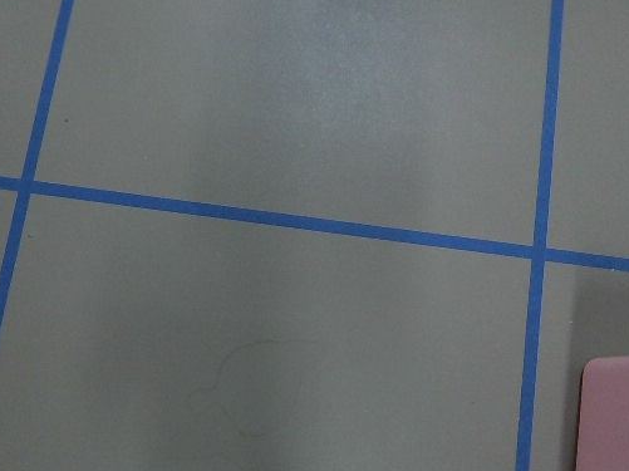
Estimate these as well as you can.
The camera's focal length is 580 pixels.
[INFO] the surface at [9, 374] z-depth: 427 mm
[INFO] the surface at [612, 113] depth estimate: 465 mm
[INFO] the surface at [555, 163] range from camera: 458 mm
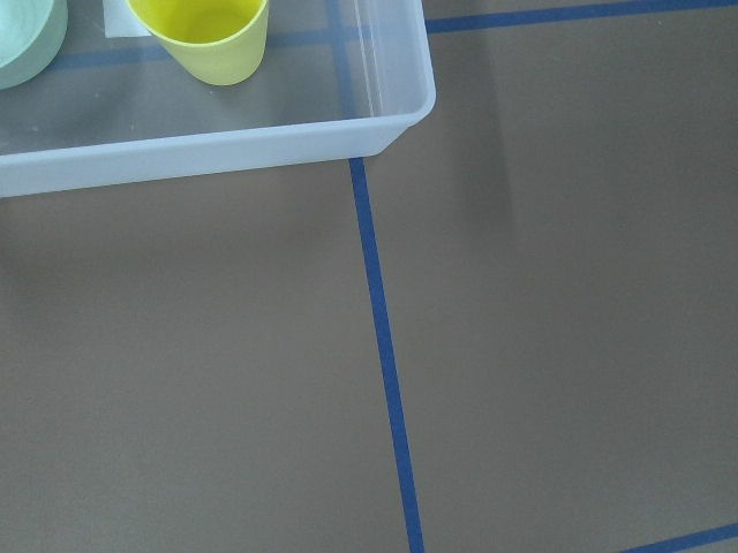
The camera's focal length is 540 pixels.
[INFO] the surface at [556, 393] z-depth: 377 mm
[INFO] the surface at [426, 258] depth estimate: 369 mm
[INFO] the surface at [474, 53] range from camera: 378 mm
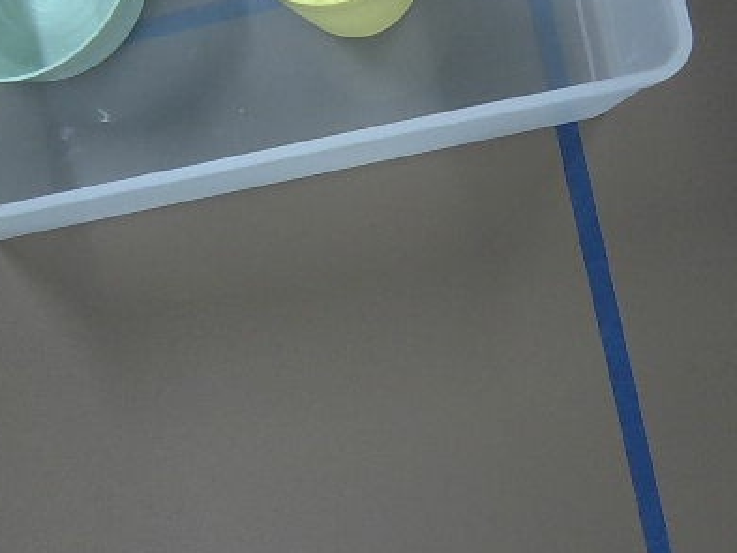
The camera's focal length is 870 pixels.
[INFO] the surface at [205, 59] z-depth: 402 mm
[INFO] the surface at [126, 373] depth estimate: 403 mm
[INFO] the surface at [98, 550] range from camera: 404 mm
